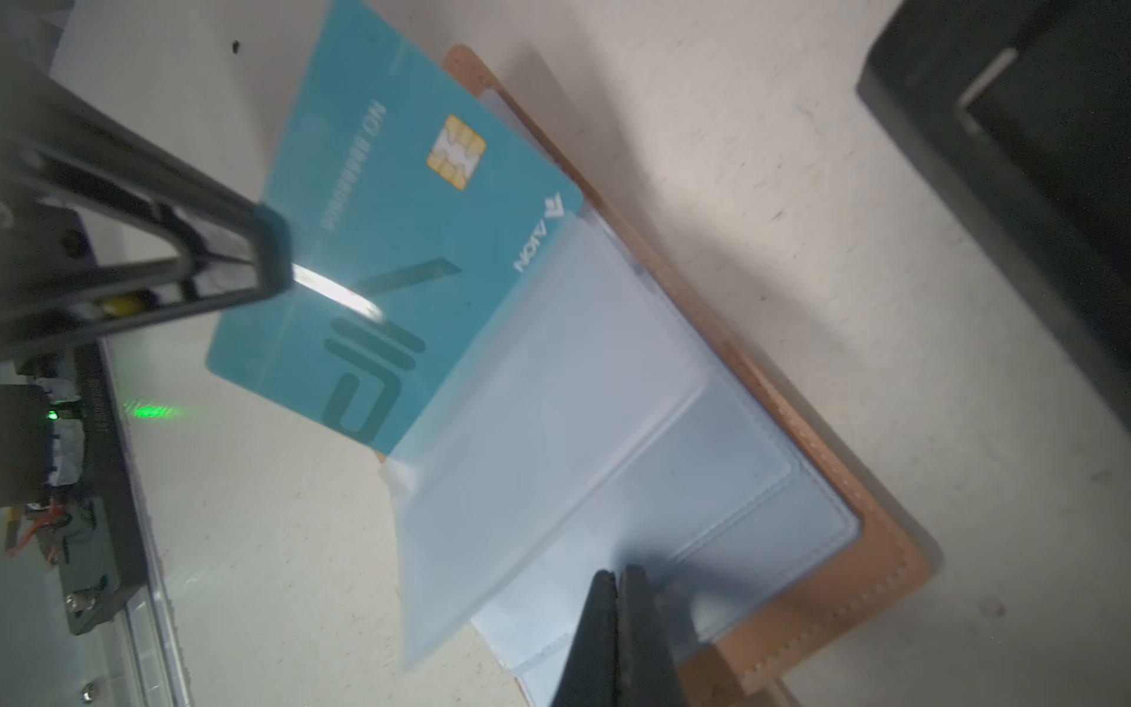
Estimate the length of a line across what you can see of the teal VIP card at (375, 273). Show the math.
Real span ≈ 9.3 cm
Edge pixels: (308, 417), (463, 89)
Apparent span = sqrt((463 - 308)^2 + (417 - 89)^2) = 363 px
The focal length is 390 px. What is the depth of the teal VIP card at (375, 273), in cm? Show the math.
Distance from the camera = focal length * real span / apparent span = 390 * 9.3 / 363 = 10.0 cm
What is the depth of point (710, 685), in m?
0.089
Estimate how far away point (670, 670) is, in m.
0.064
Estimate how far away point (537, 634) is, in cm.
10.3
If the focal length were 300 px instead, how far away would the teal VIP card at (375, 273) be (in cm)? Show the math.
Distance from the camera = focal length * real span / apparent span = 300 * 9.3 / 363 = 7.7 cm
